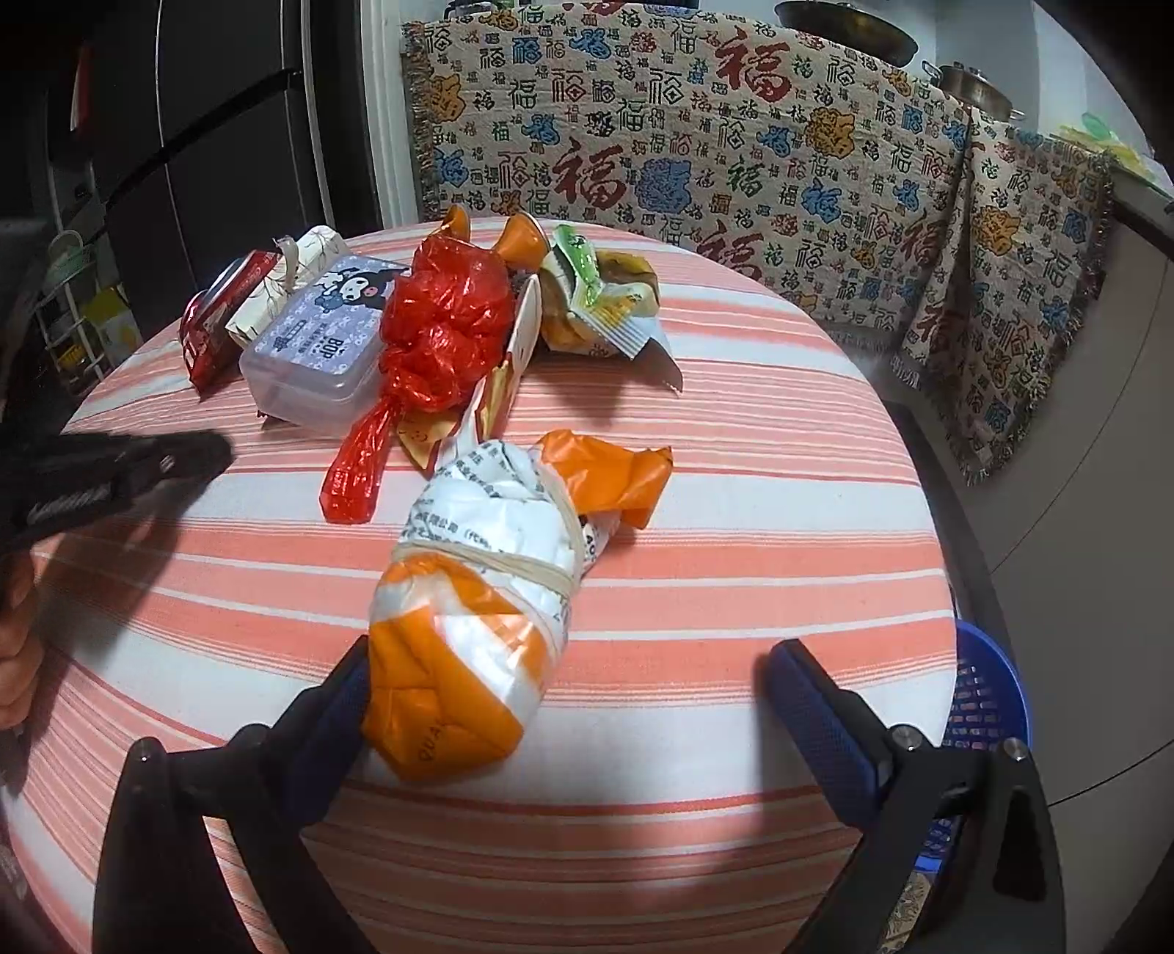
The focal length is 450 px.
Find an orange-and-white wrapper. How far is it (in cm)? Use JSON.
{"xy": [503, 534], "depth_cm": 10.7}
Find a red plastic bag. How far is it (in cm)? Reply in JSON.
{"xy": [446, 323], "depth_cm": 15.9}
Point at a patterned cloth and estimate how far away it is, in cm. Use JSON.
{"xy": [780, 153], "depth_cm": 50.2}
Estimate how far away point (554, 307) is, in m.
0.172
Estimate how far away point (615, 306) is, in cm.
16.1
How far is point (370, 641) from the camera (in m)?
0.097
